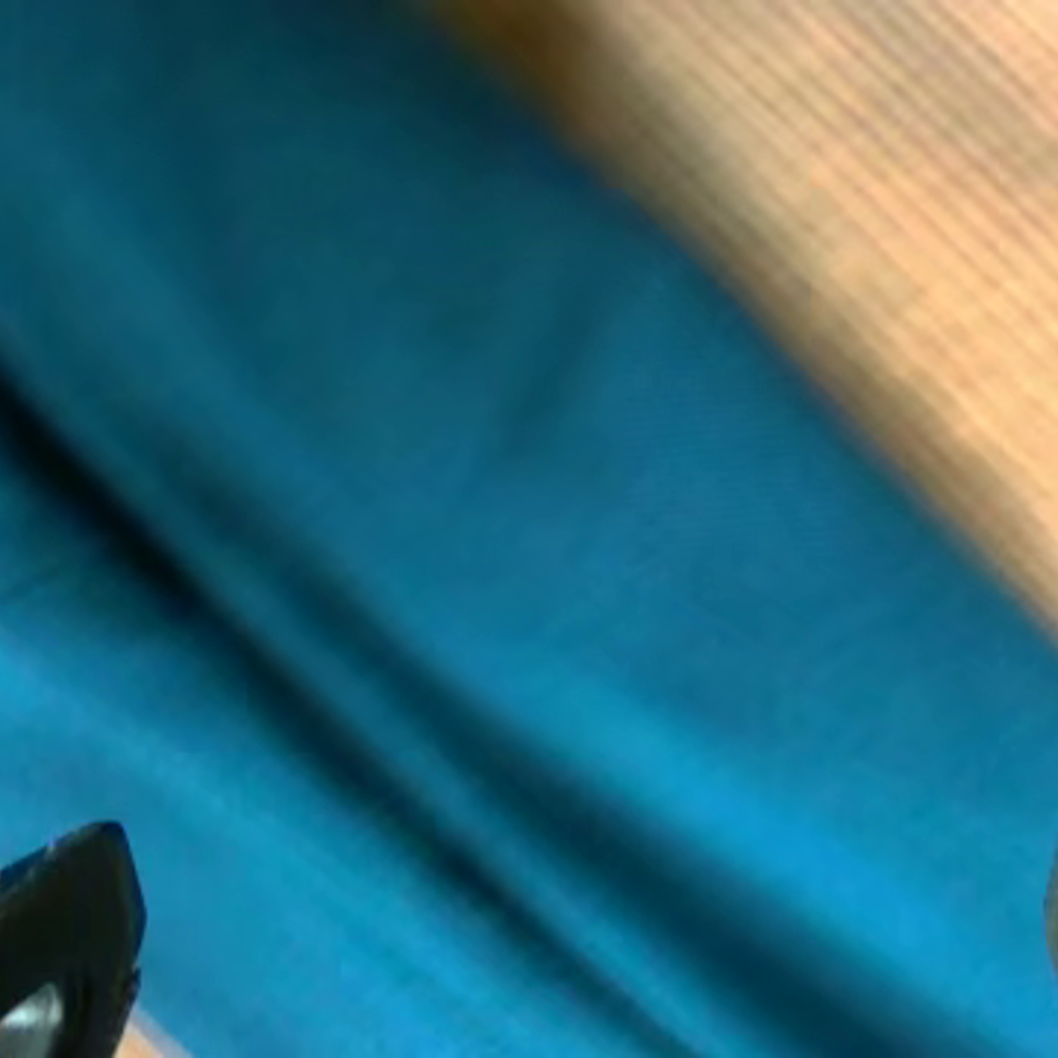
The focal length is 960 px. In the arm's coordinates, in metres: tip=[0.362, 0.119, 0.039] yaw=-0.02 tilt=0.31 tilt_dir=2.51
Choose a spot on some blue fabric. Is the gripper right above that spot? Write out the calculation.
Blue fabric: at (280, 501)
Where the gripper would land: (693, 697)
Offset right in the image ≈ -0.062 m
Offset up in the image ≈ 0.026 m
Image right, in the arm's axes = (cos(yaw), sin(yaw)) = (cos(-0.02), sin(-0.02)) = (1.000, -0.020)
Image up, in the arm's axes = (-sin(yaw), cos(yaw)) = (0.020, 1.000)
Move = offset right × image right + offset up × image up = -0.062 × (1.000, -0.020) + 0.026 × (0.020, 1.000) = (-0.061, 0.027) m
Goal = tip + move = (0.362, 0.119) + (-0.061, 0.027) = (0.301, 0.146) m
Length of the move = √((-0.061)² + 0.027²) = 0.067 m
Lined up (within 0.02 m)? 0.067 ≥ 0.02, so no
